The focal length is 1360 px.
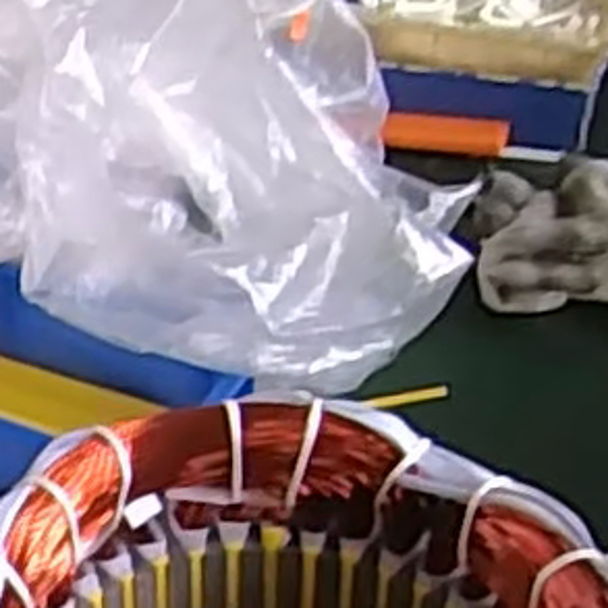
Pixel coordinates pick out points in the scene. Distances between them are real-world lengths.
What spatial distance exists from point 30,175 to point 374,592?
9.96 inches

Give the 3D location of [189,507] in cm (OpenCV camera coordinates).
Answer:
(-2.7, 4.8, 31.5)

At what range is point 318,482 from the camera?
1.011ft

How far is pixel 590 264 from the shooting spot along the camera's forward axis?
62.7 cm

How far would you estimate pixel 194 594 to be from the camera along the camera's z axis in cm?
31.5

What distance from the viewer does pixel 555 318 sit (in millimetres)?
650

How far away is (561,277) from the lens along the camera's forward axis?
629 mm

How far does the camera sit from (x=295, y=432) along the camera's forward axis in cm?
30.2

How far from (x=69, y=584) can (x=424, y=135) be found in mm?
536

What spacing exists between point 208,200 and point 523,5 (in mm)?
333

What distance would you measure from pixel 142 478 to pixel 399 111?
0.517 metres

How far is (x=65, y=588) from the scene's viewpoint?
290 millimetres

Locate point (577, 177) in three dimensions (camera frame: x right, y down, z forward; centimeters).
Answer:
(13.5, -6.3, 69.2)

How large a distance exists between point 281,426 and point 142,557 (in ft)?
0.148

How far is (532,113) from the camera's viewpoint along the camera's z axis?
0.779 meters

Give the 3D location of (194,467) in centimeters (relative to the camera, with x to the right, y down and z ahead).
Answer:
(-2.5, 3.7, 30.6)

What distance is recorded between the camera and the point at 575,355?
640 mm
